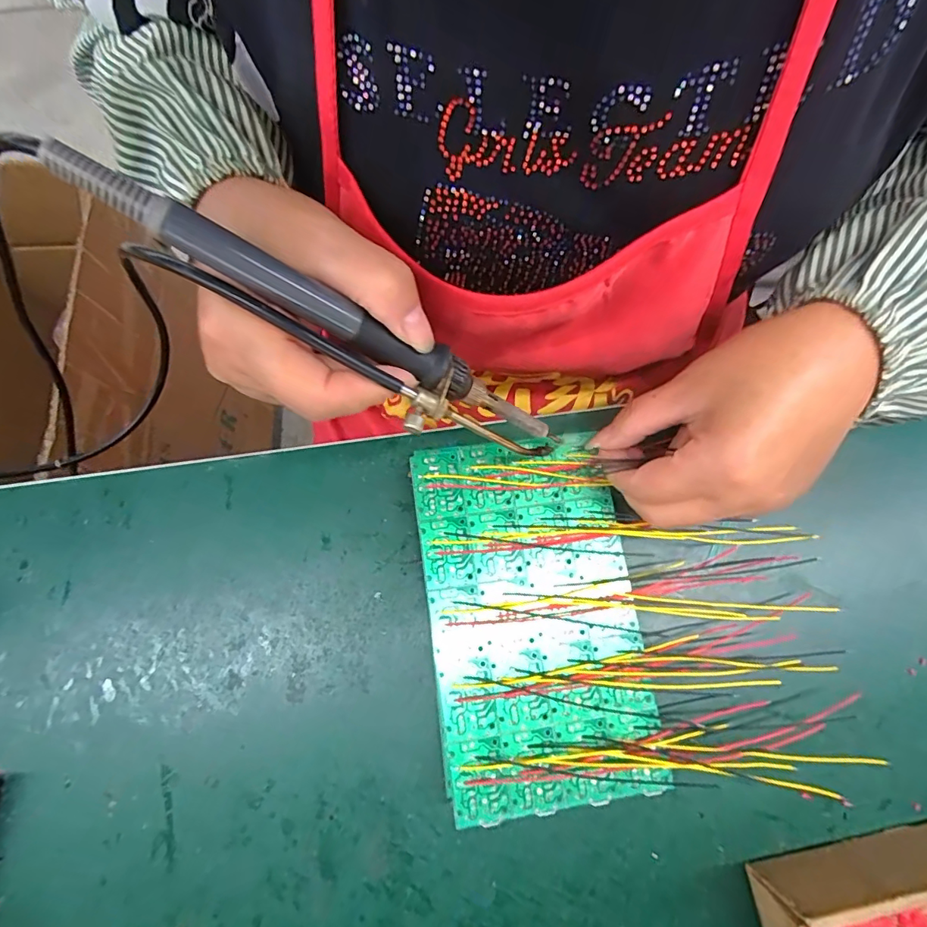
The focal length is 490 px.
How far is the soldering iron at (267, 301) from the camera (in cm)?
18.6
